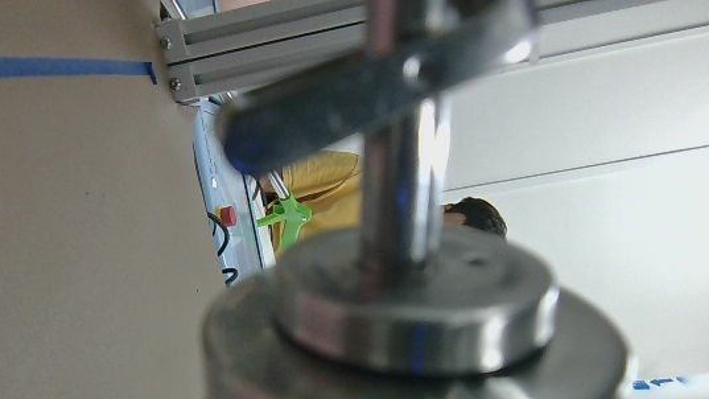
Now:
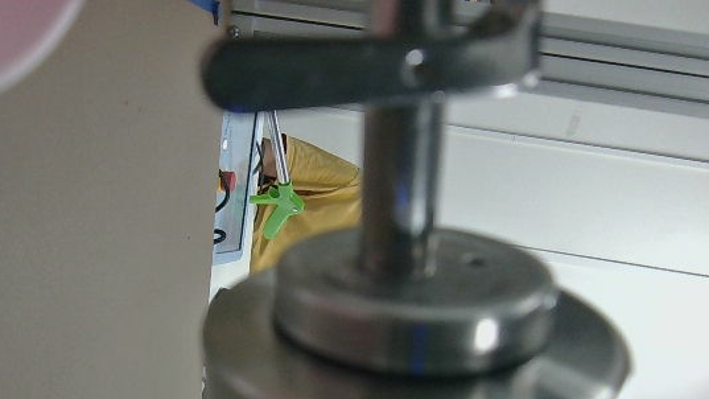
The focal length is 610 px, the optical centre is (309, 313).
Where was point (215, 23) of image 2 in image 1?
[154, 82]
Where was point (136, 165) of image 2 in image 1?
[118, 247]
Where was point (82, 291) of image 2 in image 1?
[101, 383]
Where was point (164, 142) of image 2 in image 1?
[139, 213]
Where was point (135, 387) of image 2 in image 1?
out of view
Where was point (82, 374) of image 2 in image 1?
out of view
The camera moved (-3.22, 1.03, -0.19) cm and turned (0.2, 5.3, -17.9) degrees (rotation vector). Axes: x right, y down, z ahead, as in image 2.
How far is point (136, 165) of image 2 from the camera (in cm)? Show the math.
Match in image 1: (118, 247)
Lens distortion: small
Corrected for the turn = (118, 247) rotated by (-0.2, -5.3, 17.9) degrees = (86, 181)
Disparity in x = 86 - 136 = -50 px
Pixels from centre = 86 - 309 = -223 px
Depth = (focal length * move right - pixels from centre * move ahead) / disparity = (610 * (-3.22) - (-223) * (-0.19)) / (-50) = (-1964.2 - 42.37) / (-50) = -2006.57 / (-50) = 40.1 cm
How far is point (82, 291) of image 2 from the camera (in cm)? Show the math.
Match in image 1: (101, 383)
Lens distortion: small
Corrected for the turn = (101, 383) rotated by (-0.2, -5.3, 17.9) degrees = (24, 309)
Disparity in x = 24 - 82 = -58 px
Pixels from centre = 24 - 309 = -285 px
Depth = (focal length * move right - pixels from centre * move ahead) / disparity = (610 * (-3.22) - (-285) * (-0.19)) / (-58) = (-1964.2 - 54.15) / (-58) = -2018.35 / (-58) = 34.8 cm
